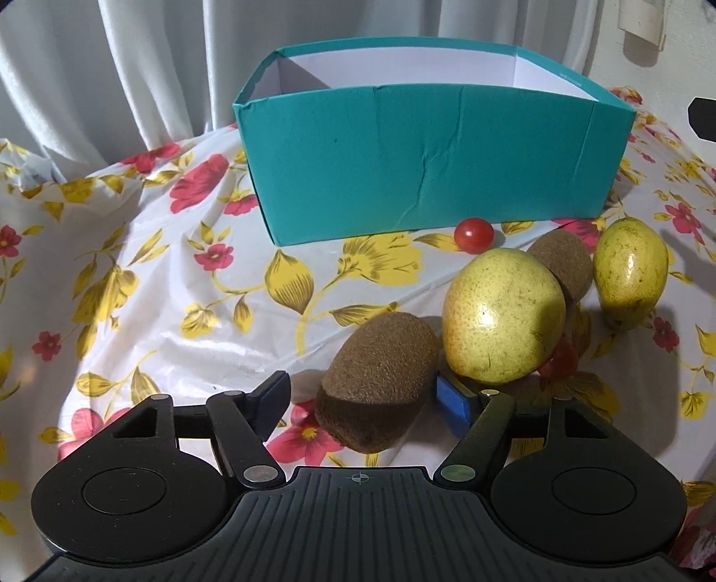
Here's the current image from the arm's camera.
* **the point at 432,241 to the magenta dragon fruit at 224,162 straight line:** Magenta dragon fruit not found.
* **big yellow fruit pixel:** 503,316
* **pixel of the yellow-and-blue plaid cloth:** Not in frame.
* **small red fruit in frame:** Yes.
